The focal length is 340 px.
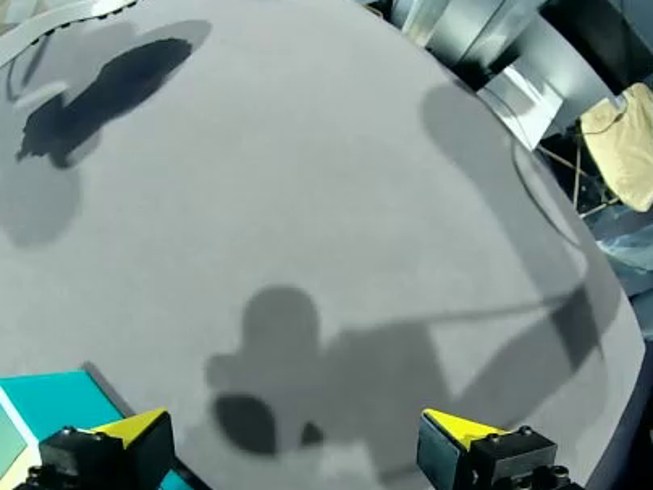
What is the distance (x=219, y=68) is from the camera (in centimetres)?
38.1

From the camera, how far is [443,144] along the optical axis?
40.9 centimetres

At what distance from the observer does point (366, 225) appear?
35.4 cm

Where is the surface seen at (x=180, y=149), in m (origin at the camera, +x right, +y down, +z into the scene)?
(-0.157, -0.108, 0.340)

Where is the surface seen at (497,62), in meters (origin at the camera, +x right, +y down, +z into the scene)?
(0.529, -0.591, 0.867)

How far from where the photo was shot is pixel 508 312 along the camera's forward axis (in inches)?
14.27

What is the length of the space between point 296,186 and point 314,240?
0.06 m

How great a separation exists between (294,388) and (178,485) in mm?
146

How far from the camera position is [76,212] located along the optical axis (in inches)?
11.75

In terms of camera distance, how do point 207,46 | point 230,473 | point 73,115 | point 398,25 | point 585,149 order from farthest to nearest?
point 585,149, point 398,25, point 207,46, point 73,115, point 230,473

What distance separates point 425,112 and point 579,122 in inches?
54.90

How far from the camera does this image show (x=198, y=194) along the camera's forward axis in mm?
329

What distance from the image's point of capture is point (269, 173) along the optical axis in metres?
0.35

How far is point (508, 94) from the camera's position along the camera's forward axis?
31.34 inches

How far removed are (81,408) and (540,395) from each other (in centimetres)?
50.0

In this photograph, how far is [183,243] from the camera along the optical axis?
31.3 cm

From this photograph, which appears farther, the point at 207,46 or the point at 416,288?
the point at 207,46

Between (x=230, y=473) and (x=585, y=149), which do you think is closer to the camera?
(x=230, y=473)

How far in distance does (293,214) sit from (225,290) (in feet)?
0.33

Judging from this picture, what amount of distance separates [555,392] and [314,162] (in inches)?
16.58

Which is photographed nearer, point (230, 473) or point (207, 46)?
point (230, 473)

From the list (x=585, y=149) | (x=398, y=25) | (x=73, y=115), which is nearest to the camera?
(x=73, y=115)

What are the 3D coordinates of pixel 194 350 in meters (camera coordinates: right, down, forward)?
(-0.121, 0.094, 0.287)
